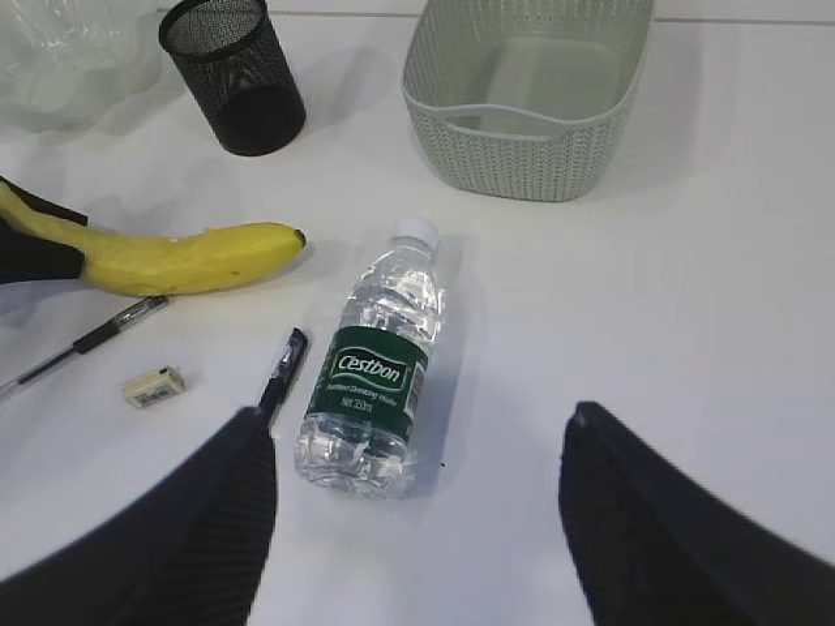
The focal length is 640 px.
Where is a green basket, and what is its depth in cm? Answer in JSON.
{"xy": [519, 88], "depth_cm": 52.8}
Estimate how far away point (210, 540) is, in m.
0.085
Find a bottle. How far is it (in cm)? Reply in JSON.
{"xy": [352, 446], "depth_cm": 33.5}
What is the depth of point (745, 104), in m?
0.484
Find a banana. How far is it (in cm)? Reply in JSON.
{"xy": [222, 257], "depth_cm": 44.4}
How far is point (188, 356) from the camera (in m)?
0.443
